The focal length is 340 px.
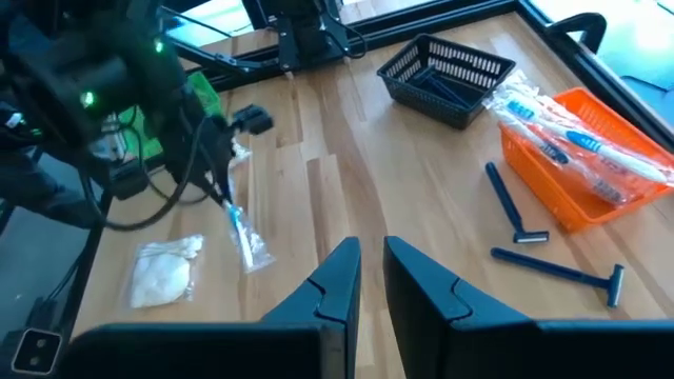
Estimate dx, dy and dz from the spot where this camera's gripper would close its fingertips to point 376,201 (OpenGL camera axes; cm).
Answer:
(3.1, 0.3, -32.6)

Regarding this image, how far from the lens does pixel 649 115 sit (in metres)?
0.409

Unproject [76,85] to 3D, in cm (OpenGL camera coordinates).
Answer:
(-20.3, 7.8, -25.6)

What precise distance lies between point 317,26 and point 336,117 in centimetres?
17.4

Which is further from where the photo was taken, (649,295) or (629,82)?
(629,82)

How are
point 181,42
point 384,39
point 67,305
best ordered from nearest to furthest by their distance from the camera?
point 67,305
point 181,42
point 384,39

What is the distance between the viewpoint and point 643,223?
1.161 feet

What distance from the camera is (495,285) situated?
0.350 m

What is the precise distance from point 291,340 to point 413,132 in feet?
1.561

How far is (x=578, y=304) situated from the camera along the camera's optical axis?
324mm

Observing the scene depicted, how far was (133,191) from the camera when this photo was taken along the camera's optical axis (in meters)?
0.340

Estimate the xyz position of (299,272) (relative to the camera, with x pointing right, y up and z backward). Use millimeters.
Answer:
(-52, -97, -400)

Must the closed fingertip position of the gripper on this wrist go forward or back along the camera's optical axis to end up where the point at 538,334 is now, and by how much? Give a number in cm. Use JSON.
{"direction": "back", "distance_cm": 7.4}

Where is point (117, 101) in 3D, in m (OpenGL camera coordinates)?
(-0.192, 0.074, -0.287)

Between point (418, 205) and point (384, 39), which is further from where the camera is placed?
point (384, 39)

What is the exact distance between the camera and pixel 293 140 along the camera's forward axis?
527mm

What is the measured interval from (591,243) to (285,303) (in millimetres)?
397

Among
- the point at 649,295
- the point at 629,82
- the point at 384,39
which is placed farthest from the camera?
the point at 629,82

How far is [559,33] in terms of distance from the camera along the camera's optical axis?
0.518m

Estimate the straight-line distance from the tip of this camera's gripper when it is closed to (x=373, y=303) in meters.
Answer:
0.275

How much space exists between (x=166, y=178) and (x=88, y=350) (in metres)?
0.559

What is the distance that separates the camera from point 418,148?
1.544ft

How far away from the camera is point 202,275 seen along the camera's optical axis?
16.62 inches

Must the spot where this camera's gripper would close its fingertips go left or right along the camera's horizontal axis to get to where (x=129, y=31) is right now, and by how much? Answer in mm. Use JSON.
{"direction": "left", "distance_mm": 187}

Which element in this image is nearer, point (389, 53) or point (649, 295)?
point (649, 295)

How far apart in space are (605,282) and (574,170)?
119 mm

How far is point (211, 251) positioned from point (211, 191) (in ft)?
0.291
